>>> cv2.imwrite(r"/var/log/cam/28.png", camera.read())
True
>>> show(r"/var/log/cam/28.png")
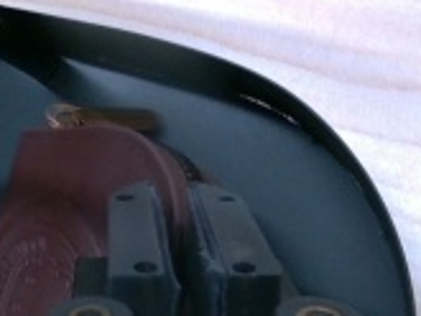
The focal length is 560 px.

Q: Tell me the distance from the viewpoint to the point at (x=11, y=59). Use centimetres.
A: Depth: 18.5 cm.
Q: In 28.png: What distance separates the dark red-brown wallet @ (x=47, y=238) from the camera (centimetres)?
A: Estimated at 13.8 cm.
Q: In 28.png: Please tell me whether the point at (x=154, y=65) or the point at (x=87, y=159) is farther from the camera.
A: My answer is the point at (x=154, y=65).
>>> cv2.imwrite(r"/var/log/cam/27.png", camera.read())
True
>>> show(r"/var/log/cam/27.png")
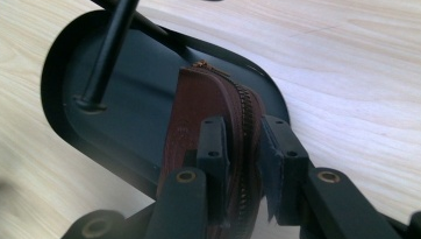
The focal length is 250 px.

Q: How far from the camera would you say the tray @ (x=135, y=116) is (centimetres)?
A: I'd estimate 28.6 cm.
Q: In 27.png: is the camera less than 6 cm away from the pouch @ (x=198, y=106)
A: No
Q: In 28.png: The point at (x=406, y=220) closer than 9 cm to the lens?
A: No
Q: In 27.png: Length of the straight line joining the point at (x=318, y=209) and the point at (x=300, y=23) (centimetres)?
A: 21.4 cm
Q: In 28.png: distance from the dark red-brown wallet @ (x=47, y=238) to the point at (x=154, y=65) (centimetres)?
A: 6.9 cm
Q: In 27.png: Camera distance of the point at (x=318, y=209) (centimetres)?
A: The point at (x=318, y=209) sits about 6.2 cm away.
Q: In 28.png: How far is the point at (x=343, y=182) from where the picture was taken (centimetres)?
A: Depth: 15.6 cm.
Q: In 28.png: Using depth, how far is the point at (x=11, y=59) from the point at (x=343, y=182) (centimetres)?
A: approx 11.4 cm
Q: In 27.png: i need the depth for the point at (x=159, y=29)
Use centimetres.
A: Roughly 23.1 cm from the viewpoint.
